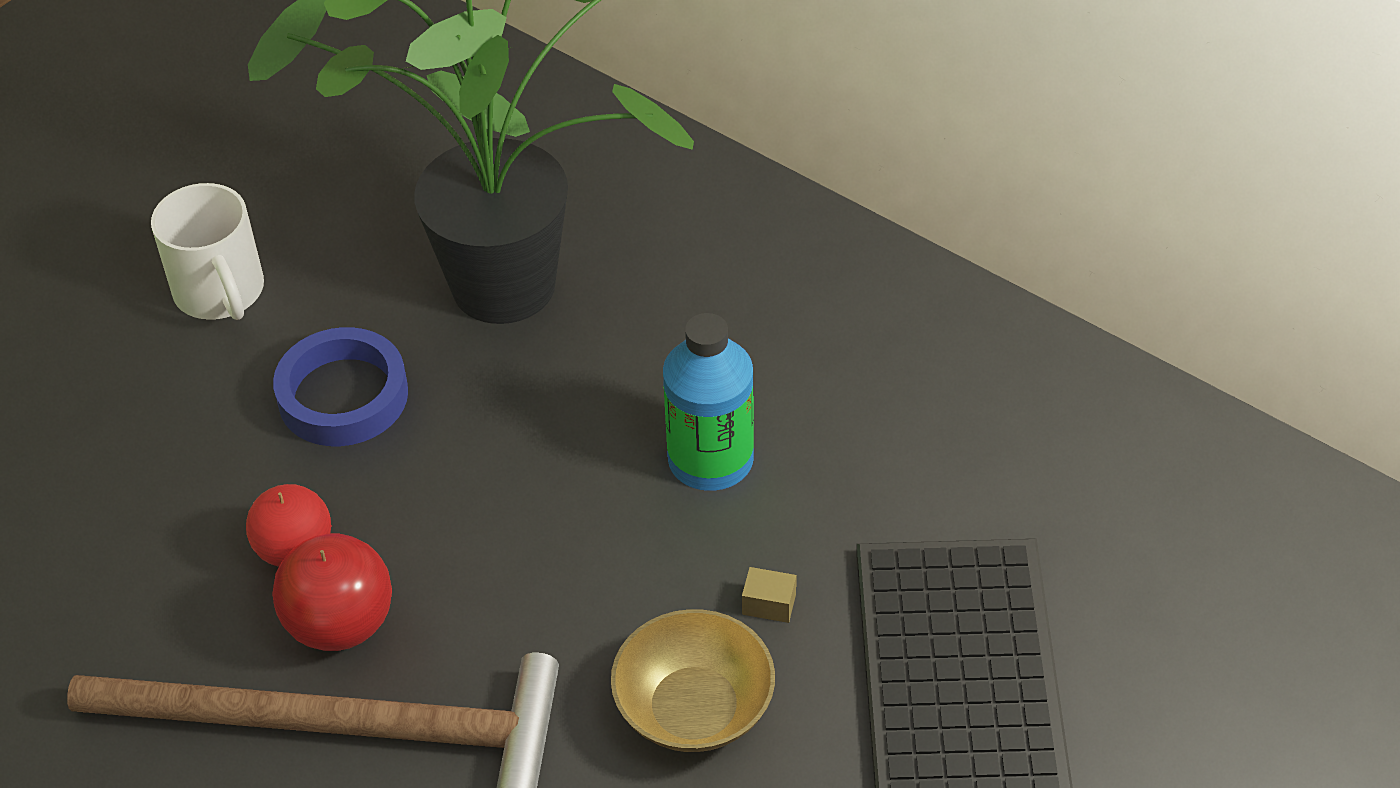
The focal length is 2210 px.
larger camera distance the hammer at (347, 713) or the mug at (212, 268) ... mug
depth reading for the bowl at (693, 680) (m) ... 1.54
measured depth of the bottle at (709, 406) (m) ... 1.57
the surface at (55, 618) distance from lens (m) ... 1.59
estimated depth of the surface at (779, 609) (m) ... 1.56
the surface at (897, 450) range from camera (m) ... 1.67
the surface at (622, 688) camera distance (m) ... 1.51
